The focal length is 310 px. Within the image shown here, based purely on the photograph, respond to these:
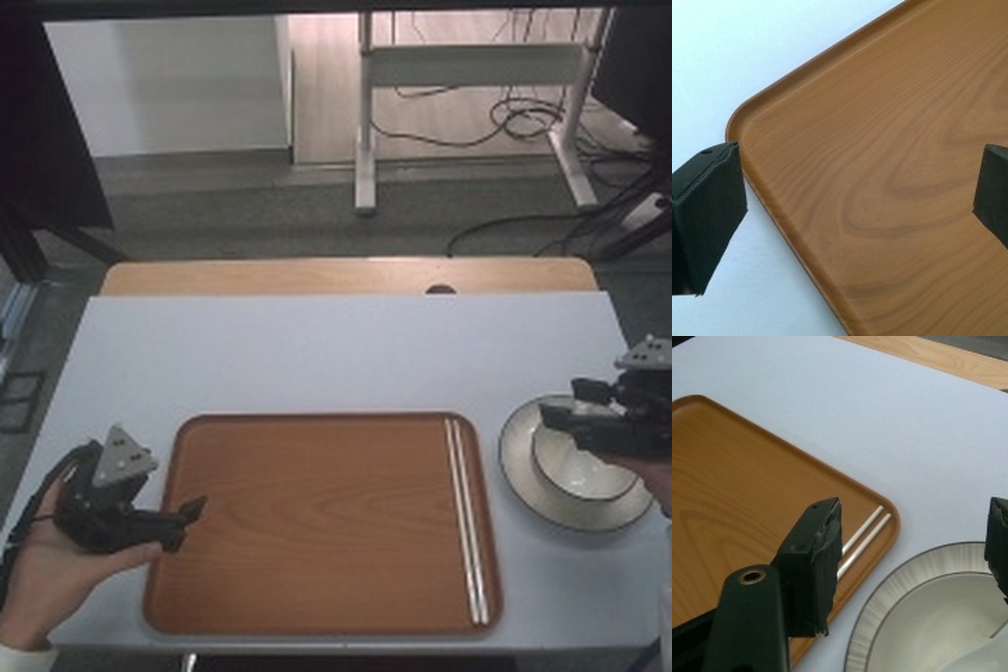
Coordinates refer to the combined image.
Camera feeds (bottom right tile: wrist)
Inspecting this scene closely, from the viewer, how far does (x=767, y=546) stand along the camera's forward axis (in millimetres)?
291

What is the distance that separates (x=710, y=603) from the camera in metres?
0.270

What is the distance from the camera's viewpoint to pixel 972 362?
1.434 ft

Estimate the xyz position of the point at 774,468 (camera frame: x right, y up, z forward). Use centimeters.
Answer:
(-7.0, 3.9, 35.1)

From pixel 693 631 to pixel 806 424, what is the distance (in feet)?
1.130

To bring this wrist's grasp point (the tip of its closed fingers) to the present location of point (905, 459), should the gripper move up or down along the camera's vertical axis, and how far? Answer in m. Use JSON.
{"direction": "up", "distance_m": 0.054}

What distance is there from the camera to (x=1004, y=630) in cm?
15.3

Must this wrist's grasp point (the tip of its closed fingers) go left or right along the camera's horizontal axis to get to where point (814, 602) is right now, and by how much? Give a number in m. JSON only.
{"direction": "left", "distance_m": 0.033}

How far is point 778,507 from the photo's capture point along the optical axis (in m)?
0.316

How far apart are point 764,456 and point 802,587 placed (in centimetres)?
30.9

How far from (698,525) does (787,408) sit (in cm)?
18.9

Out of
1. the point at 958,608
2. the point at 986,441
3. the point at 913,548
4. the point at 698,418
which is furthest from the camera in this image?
the point at 698,418

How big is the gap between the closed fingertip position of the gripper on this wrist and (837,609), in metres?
0.152

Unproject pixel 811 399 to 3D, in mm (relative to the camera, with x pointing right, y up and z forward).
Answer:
(-37, 140, 419)

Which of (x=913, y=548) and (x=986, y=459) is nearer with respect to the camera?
(x=913, y=548)

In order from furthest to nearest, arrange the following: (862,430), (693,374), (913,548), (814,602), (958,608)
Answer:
(693,374)
(862,430)
(913,548)
(958,608)
(814,602)

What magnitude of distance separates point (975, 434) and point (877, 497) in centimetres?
14.1

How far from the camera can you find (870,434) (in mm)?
357

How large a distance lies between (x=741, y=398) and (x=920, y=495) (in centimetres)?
30.2

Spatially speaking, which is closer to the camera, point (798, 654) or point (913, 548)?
point (798, 654)

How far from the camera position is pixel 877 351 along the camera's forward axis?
1.510 ft

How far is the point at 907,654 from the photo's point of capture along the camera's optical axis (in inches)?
8.35

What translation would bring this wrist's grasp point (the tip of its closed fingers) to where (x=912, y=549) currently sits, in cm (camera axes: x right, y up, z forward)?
(3.7, -3.4, 15.1)

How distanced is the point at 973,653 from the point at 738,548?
0.717 ft

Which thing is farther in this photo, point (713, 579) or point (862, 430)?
point (862, 430)

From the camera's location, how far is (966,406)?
353 millimetres

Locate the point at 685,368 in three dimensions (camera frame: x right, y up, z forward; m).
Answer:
(-0.244, 0.217, 0.530)
